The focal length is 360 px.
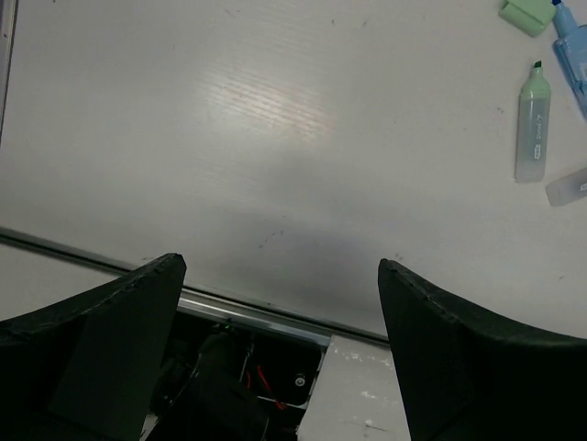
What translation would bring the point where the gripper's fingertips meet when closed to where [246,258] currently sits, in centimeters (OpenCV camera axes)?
(-4.0, 1.7, 20.2)

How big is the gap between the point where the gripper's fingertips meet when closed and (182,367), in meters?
0.146

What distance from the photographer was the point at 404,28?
30.8 cm

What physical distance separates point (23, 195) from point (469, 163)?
421 millimetres

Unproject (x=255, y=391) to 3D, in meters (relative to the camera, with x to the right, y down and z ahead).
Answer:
(-0.039, 0.172, 0.368)

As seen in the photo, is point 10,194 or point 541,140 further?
point 10,194

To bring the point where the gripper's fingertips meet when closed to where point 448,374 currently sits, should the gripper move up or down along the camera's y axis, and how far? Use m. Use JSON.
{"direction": "down", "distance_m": 0.018}

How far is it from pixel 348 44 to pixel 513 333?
0.298 metres

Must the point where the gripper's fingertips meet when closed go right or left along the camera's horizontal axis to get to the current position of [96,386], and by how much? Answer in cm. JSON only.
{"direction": "left", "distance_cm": 4.2}

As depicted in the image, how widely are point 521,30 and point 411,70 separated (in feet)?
0.322

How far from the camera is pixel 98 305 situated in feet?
0.295

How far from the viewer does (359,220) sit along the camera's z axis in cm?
34.3

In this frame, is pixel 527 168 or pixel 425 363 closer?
pixel 425 363

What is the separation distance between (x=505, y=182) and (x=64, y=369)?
365 millimetres

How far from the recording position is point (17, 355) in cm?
6.2

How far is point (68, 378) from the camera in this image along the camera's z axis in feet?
0.247

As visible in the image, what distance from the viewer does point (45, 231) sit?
1.136ft

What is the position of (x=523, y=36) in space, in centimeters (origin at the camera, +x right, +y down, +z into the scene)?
(19.9, -16.2, 30.9)

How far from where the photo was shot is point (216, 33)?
12.19 inches

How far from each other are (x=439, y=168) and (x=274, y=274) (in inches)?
7.29

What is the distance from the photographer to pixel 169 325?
13.6cm

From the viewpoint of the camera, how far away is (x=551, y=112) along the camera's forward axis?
32.2 centimetres

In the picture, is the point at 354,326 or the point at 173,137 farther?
the point at 354,326

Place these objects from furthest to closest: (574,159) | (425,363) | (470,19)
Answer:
(574,159) > (470,19) > (425,363)

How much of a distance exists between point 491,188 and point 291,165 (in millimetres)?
189

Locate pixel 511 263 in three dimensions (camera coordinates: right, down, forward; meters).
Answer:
(0.214, 0.039, 0.351)

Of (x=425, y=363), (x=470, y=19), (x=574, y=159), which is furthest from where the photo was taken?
(x=574, y=159)
